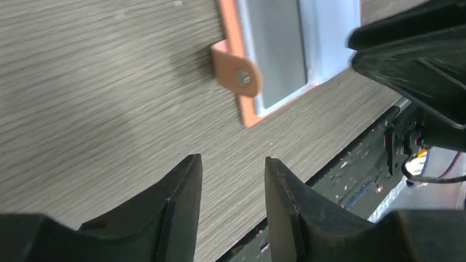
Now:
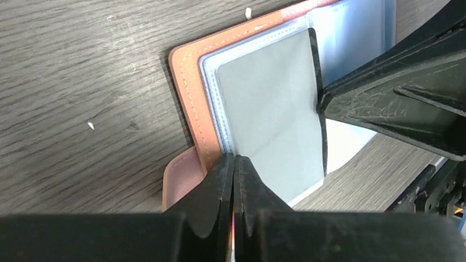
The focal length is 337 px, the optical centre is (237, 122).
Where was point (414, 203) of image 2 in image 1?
[384, 134]
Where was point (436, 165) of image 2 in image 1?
[400, 107]
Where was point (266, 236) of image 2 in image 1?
on the gripper
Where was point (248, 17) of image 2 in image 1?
out of view
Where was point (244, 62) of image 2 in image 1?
out of view
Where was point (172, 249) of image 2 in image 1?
on the gripper
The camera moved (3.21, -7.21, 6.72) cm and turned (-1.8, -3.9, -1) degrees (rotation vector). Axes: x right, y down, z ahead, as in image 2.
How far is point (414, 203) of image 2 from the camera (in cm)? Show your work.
Same point in image 1: (384, 134)
Lens distortion: small
Without the rotation = (384, 134) rotated by (1.8, 3.9, 1) degrees = (412, 126)
Disparity in y = 126 - 203 = -77 px
Pixels from centre = 126 - 122 = 4 px
Depth = (focal length * move down - pixels from centre * move ahead) / disparity = (337 * (-7.21) - 4 * 6.72) / (-77) = (-2429.77 - 26.88) / (-77) = -2456.65 / (-77) = 31.9 cm
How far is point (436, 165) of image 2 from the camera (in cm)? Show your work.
Same point in image 1: (400, 107)
Lens distortion: small
Without the rotation = (400, 107) rotated by (1.8, 3.9, 1) degrees = (430, 99)
Disparity in y = 99 - 165 = -66 px
Pixels from centre = 99 - 122 = -23 px
Depth = (focal length * move down - pixels from centre * move ahead) / disparity = (337 * (-7.21) - (-23) * 6.72) / (-66) = (-2429.77 - (-154.56)) / (-66) = -2275.21 / (-66) = 34.5 cm
